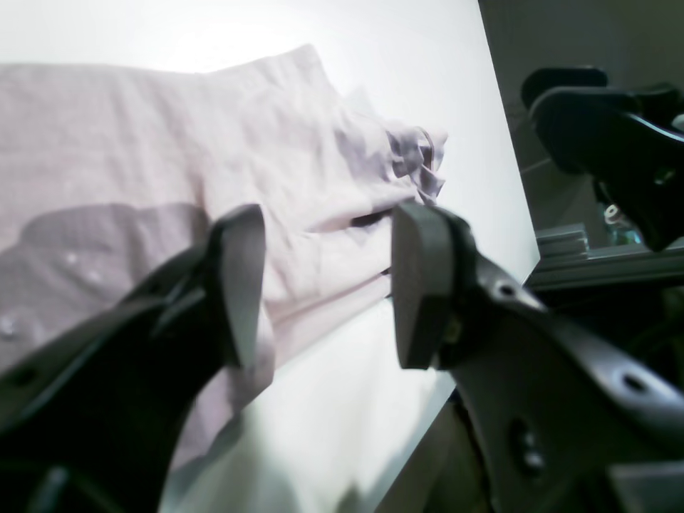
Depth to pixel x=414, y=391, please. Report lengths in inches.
12.5
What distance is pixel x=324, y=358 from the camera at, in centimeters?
24.9
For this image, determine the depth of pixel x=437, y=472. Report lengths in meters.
0.324
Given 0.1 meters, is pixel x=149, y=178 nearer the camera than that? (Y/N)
N
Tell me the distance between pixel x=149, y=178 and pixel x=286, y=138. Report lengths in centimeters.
9.3
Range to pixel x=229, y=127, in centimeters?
21.1
